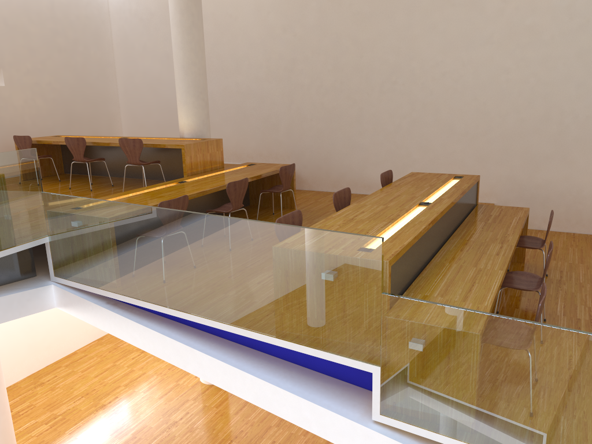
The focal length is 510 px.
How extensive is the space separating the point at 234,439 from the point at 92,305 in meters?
3.27

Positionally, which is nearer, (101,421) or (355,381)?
(355,381)

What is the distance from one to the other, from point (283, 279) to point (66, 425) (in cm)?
574

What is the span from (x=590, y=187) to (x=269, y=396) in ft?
16.8

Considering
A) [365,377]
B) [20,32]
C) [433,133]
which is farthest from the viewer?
[20,32]

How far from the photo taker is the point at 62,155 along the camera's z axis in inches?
321

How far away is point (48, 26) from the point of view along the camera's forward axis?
328 inches

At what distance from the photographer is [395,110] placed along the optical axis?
7307 mm

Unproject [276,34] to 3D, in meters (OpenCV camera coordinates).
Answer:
(-0.31, -2.89, 7.91)

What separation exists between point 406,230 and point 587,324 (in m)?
1.83

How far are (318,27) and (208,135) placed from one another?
91.3 inches

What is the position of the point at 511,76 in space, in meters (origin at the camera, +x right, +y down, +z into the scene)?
(2.74, -1.85, 6.51)

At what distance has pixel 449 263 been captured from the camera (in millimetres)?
3776

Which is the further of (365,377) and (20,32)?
(20,32)

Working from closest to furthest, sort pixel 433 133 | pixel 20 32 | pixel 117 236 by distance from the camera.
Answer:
pixel 117 236
pixel 433 133
pixel 20 32

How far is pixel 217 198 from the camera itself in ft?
21.7

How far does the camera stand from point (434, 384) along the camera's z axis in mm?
2788

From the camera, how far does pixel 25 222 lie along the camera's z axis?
4300mm

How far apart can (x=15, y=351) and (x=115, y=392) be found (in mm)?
1854

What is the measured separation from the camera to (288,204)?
7.00 metres

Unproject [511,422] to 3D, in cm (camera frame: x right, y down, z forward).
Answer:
(109, 102, 260)

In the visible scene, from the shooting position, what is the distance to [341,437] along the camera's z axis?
10.3 ft

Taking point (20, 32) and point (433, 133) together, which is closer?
point (433, 133)
